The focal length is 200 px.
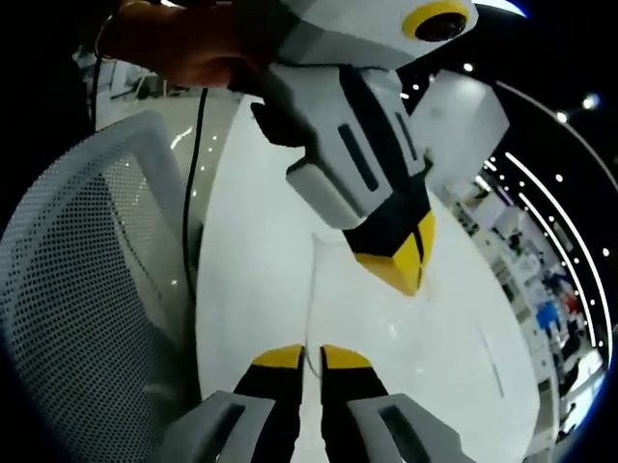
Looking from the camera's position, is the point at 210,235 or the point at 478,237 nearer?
the point at 210,235

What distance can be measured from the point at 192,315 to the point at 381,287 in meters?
0.27

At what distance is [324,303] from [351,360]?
6.41 inches

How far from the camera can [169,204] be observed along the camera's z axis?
0.19 metres

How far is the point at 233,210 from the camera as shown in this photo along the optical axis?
0.29 meters

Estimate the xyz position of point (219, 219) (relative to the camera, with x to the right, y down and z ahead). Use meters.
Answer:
(-0.126, -0.038, 0.266)

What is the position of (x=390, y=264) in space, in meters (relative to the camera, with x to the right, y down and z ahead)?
(0.037, 0.008, 0.089)

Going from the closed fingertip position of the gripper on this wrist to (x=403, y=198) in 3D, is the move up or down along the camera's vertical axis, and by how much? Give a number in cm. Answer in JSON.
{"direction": "up", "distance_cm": 7.9}

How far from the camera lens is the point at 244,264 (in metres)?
0.24

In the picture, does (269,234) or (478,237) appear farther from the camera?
(478,237)

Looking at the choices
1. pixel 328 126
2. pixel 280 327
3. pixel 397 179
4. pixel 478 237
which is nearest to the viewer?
pixel 328 126

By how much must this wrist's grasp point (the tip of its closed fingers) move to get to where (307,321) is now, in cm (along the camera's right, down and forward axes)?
(-1.4, 2.9, 9.2)

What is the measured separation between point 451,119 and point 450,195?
1051 mm

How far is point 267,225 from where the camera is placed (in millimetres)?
299

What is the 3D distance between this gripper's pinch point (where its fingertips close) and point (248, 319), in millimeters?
101

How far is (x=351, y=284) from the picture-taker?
0.29 m

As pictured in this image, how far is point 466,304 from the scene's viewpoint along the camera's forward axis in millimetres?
403

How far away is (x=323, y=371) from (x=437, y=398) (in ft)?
0.92

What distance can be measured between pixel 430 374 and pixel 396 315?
115mm

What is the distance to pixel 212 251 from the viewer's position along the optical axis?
0.750 ft

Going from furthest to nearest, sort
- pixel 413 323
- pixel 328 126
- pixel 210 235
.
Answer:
pixel 413 323 → pixel 210 235 → pixel 328 126

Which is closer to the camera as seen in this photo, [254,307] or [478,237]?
[254,307]

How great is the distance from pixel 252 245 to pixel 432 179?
107.11 inches

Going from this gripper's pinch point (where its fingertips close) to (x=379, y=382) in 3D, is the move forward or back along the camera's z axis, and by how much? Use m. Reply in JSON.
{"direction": "back", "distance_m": 0.061}

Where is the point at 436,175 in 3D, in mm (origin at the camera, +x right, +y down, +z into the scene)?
(1652, -930, 2169)

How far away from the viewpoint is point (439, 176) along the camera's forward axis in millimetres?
2157

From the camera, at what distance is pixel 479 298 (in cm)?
46.7
